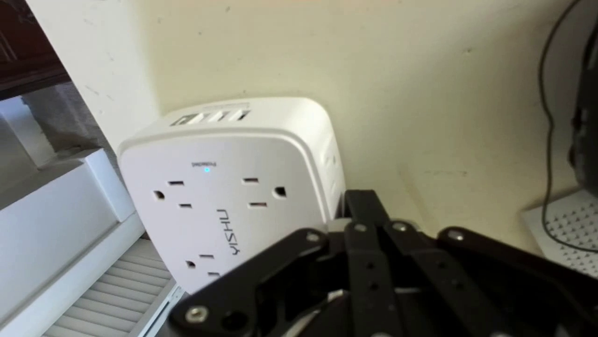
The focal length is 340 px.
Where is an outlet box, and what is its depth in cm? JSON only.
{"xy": [231, 166], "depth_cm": 14.7}
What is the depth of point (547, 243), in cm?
17.2
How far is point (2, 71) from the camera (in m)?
0.68
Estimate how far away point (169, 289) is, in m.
1.13
